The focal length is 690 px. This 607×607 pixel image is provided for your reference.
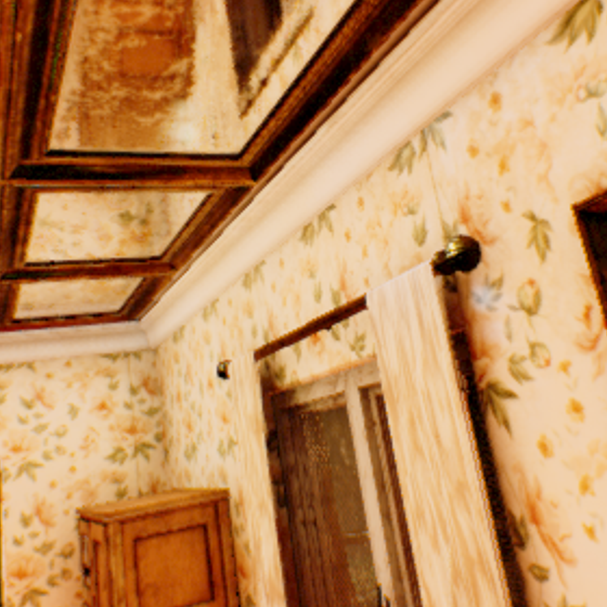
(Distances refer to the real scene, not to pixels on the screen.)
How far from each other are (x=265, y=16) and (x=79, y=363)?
4285 mm

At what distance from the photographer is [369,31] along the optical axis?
1.89m

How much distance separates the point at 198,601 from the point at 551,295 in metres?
3.08

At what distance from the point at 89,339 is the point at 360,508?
55.4 metres

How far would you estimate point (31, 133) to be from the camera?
221 centimetres

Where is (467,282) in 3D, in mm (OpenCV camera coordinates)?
(481, -72, 2034)

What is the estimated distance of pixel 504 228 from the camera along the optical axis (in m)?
1.87

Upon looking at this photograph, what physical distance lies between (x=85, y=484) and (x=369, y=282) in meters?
3.66

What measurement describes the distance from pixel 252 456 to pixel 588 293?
211cm

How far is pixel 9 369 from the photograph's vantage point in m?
5.35

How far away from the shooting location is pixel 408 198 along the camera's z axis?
2268 millimetres

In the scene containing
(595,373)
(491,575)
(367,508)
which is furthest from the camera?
(367,508)

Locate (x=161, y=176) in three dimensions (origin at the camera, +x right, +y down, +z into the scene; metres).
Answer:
(-0.55, -0.51, 2.67)

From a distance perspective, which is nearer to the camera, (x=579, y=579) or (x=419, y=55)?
(x=579, y=579)

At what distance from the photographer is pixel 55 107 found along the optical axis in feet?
6.71

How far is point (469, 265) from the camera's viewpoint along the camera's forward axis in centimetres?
185

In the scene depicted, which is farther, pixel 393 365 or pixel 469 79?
pixel 393 365

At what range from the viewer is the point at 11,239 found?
3.21 m

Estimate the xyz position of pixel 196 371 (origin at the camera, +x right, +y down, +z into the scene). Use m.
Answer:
(-0.70, 0.42, 4.71)

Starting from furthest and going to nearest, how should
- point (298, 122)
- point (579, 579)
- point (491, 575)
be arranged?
point (298, 122) → point (491, 575) → point (579, 579)

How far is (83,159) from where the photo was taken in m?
2.44

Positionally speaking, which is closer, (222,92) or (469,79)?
(469,79)

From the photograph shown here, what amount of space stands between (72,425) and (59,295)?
1.39 m
